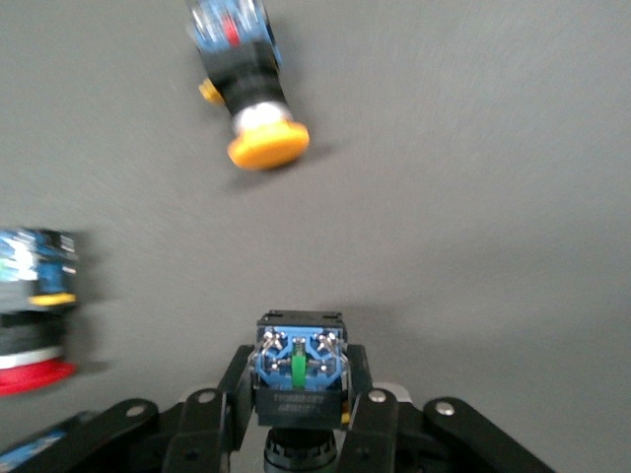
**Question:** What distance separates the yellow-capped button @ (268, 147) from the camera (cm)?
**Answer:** 17.3 centimeters

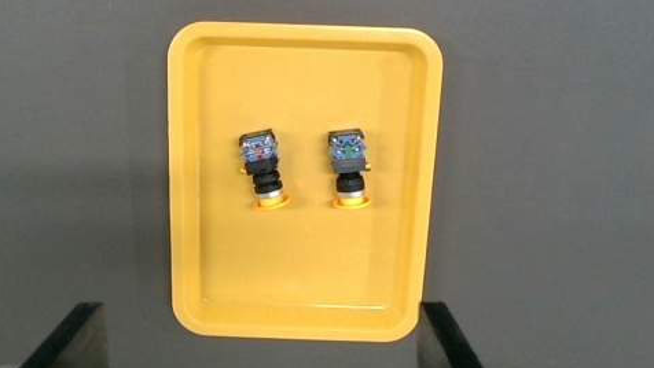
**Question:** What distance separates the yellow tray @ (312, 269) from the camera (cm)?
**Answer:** 58.2 centimeters

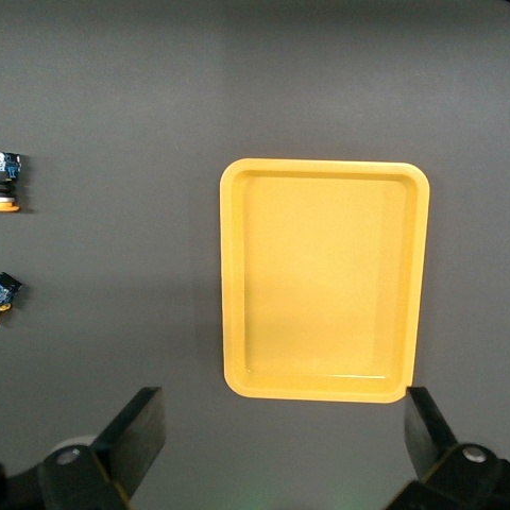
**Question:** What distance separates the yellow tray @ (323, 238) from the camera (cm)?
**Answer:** 55.5 centimeters

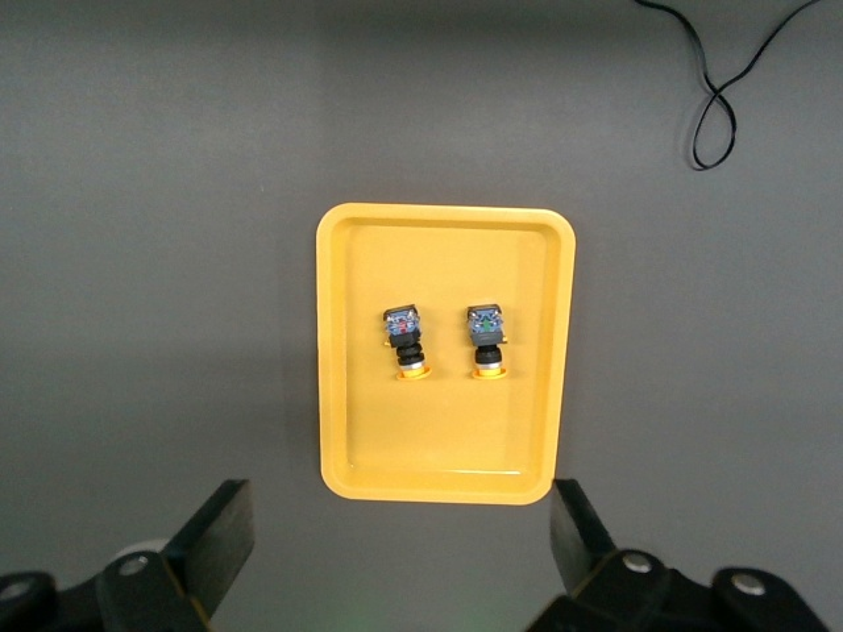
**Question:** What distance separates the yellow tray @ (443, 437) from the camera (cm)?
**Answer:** 59.4 centimeters

